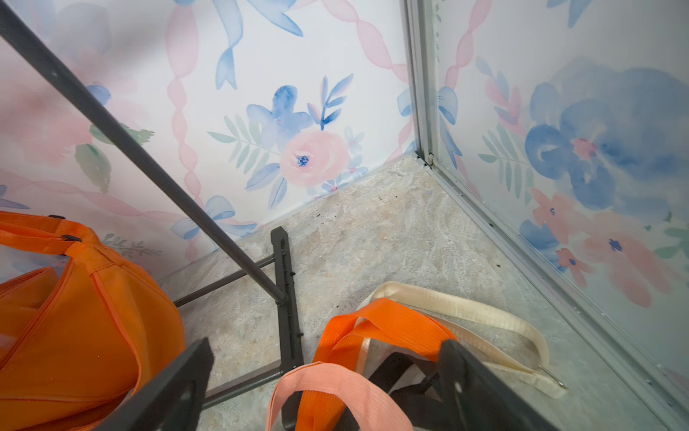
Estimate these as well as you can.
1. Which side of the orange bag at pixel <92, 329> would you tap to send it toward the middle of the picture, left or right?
Left.
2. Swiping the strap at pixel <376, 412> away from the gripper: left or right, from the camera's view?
Right.
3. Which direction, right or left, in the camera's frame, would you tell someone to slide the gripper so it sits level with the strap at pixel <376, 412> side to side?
Right.
